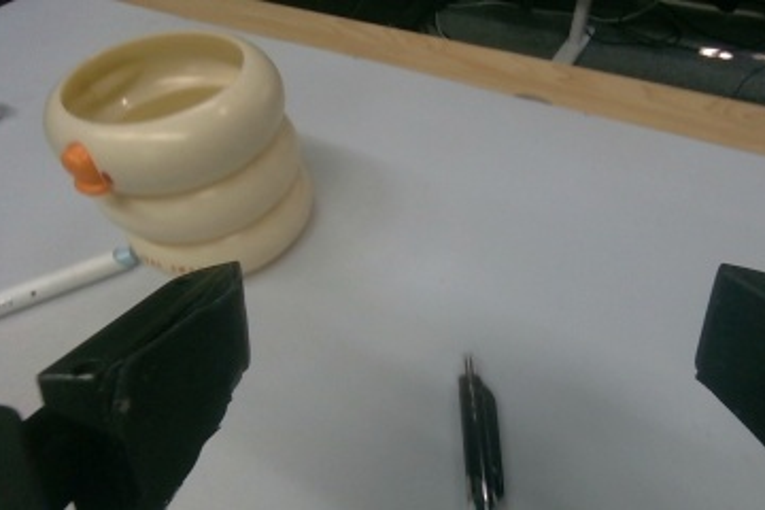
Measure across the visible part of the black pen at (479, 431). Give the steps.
Actual size ~ 1.5 cm
Opposite edges: (464, 433), (498, 430)
Size in pixels = sqrt((498 - 464)**2 + (433 - 430)**2) = 34 px
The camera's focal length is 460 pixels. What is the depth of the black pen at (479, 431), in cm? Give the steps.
Depth = focal length * actual size / size in pixels = 460 * 1.5 / 34 = 20.3 cm
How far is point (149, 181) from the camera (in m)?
0.190
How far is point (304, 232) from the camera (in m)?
0.275
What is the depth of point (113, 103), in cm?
23.0
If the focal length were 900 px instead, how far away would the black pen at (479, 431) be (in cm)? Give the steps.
Depth = focal length * actual size / size in pixels = 900 * 1.5 / 34 = 39.7 cm
